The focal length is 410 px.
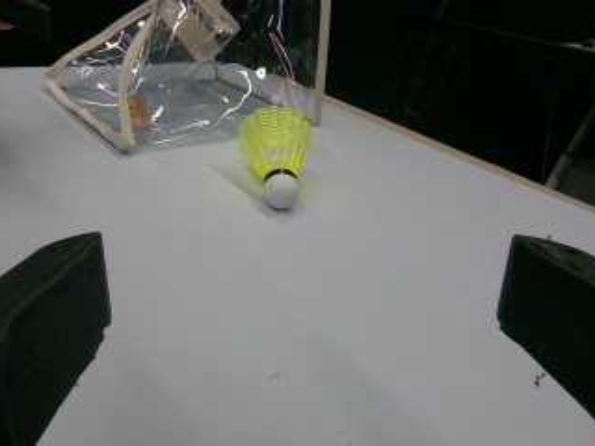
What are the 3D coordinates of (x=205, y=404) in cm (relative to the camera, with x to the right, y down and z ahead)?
(-3.8, 7.5, 16.5)

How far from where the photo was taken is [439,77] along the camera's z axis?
1966 millimetres

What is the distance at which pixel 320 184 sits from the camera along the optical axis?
365 mm

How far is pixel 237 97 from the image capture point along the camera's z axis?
498mm

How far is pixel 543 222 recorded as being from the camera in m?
0.377

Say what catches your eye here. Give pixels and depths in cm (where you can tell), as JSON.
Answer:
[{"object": "yellow shuttlecock", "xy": [276, 151], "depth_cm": 32.0}, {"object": "clear plastic bag", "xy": [183, 77]}]

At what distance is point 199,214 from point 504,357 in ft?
0.679

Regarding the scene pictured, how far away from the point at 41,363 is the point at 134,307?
0.499 feet

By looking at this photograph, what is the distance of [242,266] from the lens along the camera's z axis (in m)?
0.246

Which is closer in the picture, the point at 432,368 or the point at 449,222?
the point at 432,368

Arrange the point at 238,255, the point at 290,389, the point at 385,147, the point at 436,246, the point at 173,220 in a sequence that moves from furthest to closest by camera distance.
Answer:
the point at 385,147 → the point at 436,246 → the point at 173,220 → the point at 238,255 → the point at 290,389

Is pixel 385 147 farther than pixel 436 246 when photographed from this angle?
Yes

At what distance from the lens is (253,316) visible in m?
0.213

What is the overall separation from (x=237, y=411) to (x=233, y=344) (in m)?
0.035

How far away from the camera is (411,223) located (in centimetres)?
33.4

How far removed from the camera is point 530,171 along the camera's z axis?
1.784 metres

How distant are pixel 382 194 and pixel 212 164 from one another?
156 mm

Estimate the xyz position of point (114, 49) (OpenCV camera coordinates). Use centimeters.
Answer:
(-20.6, -19.6, 43.9)
